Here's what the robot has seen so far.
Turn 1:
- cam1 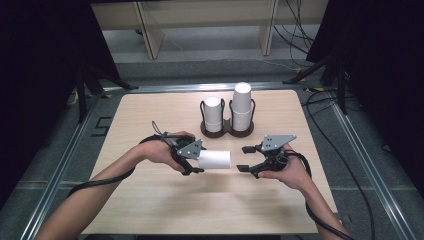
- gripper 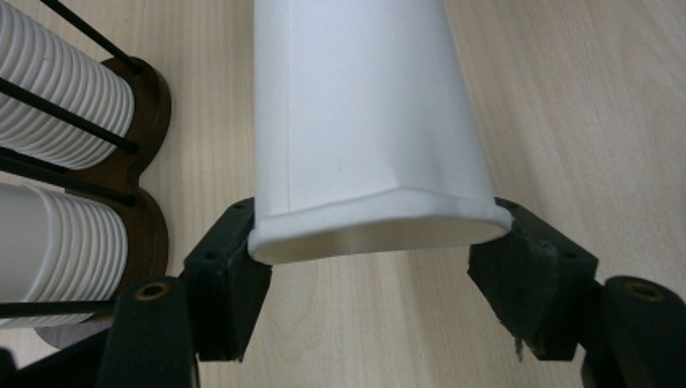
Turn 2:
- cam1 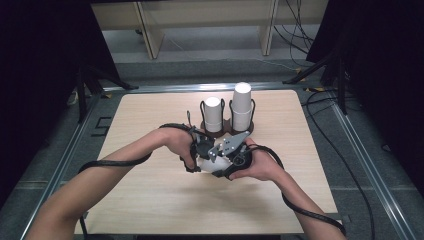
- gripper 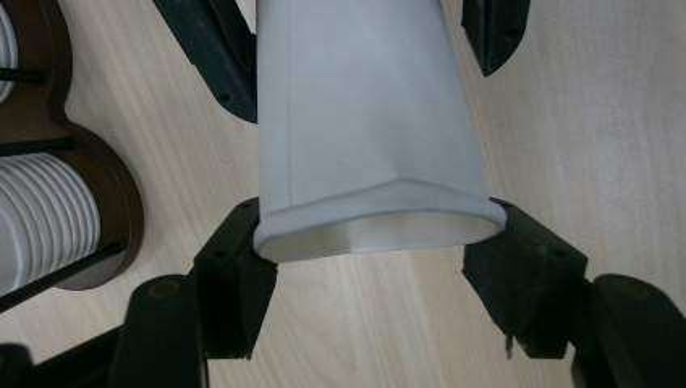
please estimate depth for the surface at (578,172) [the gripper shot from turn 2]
16.4 centimeters.

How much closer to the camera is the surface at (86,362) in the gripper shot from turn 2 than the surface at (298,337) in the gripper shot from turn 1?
11.9 centimeters.

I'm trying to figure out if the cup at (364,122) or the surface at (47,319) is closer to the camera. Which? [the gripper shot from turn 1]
The cup at (364,122).

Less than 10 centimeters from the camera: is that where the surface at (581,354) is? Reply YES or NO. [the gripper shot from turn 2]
YES.

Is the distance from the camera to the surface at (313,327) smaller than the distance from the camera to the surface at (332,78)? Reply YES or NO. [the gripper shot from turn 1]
NO.

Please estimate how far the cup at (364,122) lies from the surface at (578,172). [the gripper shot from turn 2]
14.5 centimeters.

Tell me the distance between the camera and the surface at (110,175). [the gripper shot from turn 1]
23.4 centimeters.

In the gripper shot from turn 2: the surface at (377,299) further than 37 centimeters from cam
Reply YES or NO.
NO.

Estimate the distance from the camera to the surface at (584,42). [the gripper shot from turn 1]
18.1 centimeters.

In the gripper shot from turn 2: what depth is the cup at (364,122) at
6.5 centimeters.

